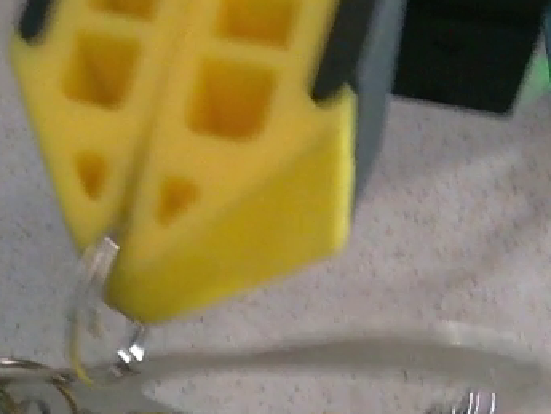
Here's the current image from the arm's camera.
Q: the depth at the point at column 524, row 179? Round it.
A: 0.42 m.
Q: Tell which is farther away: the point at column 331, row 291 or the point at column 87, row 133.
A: The point at column 331, row 291.
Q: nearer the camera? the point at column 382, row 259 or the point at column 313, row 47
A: The point at column 313, row 47.
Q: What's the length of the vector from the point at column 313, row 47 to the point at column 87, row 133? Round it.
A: 0.03 m.
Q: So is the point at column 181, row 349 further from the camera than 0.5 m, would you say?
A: No.
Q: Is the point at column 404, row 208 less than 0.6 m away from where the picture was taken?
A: Yes.
